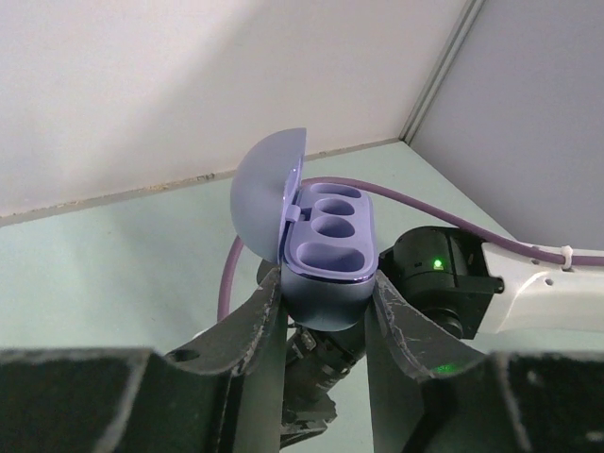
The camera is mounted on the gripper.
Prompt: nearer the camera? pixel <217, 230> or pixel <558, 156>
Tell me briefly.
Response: Pixel <217, 230> is nearer.

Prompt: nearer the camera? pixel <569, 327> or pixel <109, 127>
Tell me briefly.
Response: Pixel <569, 327> is nearer.

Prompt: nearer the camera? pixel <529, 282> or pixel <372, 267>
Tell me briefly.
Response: Pixel <372, 267> is nearer.

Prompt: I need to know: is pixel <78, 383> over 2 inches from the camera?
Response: no

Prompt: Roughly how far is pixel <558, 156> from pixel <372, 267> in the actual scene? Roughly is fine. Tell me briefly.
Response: Around 34 inches.

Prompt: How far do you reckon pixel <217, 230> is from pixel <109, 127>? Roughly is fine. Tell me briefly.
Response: Around 8 inches.

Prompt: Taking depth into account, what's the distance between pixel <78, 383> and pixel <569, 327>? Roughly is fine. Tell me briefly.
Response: It's about 14 inches.

